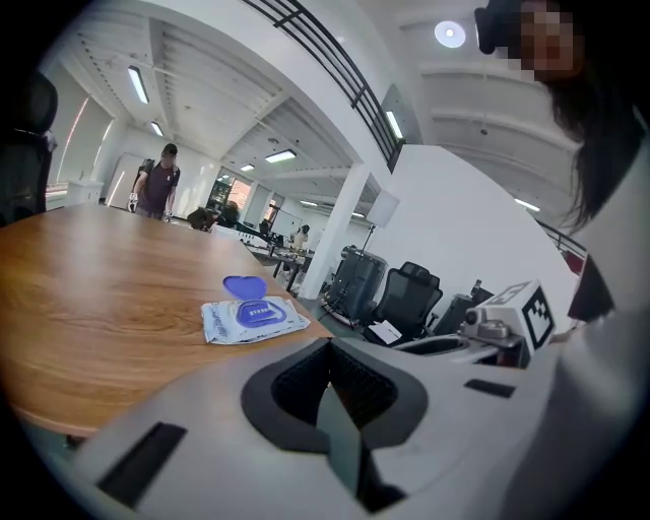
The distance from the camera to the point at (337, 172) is 3.20 m.
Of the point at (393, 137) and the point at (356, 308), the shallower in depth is the point at (356, 308).
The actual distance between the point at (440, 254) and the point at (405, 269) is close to 1.22 m.
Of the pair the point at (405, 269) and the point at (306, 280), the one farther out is the point at (306, 280).
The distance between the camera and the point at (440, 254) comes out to 2.23 m.
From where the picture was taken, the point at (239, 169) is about 4.37 m away.
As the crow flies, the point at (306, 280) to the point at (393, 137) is 3.71 m.
